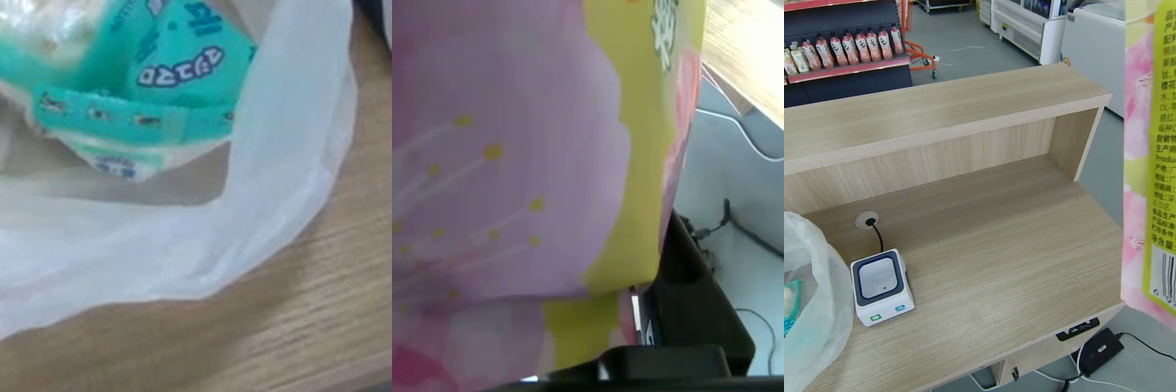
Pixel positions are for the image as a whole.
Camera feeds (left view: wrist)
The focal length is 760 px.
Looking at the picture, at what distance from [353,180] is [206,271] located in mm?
119

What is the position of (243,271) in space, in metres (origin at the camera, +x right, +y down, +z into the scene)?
(0.019, 0.029, 0.296)

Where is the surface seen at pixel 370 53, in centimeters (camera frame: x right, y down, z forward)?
(9.5, -7.6, 40.1)

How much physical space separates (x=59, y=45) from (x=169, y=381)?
0.157m

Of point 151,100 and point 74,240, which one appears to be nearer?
point 74,240

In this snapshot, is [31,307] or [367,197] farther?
[367,197]

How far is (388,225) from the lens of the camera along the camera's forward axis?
1.164 feet

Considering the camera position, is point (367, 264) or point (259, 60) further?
point (367, 264)

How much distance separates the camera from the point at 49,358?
32.6 cm

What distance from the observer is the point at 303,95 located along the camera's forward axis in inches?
11.44

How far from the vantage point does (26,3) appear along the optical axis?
35.2 cm

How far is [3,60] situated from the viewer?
13.50 inches

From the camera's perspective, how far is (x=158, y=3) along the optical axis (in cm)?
32.4

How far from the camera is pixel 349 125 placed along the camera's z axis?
35.8 cm

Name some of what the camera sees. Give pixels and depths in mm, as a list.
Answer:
- bag (259, 166): 273 mm

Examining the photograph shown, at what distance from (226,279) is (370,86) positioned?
0.508ft

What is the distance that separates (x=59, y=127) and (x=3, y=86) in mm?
49

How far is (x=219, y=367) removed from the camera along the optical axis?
0.323 meters
